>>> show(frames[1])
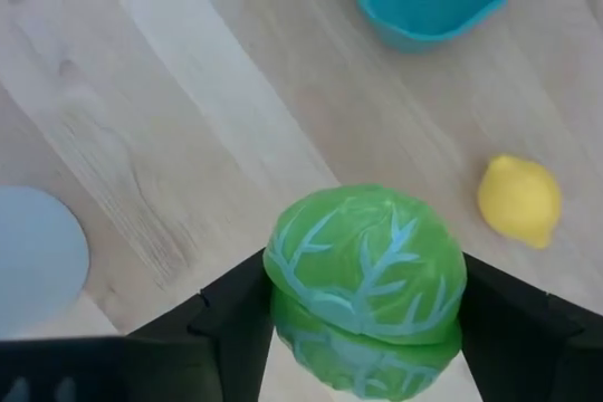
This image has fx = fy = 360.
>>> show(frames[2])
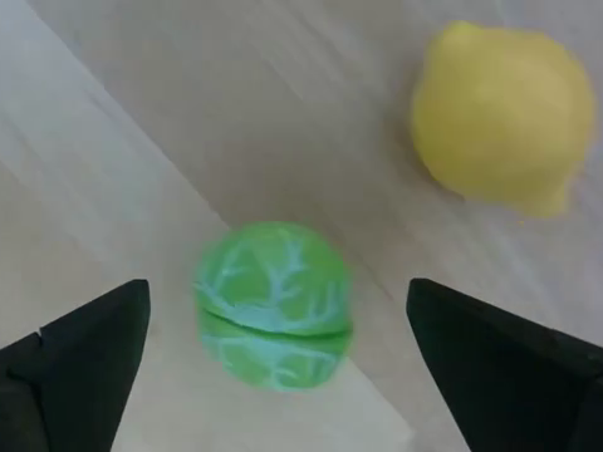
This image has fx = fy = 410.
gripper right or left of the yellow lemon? left
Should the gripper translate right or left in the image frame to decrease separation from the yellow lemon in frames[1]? right
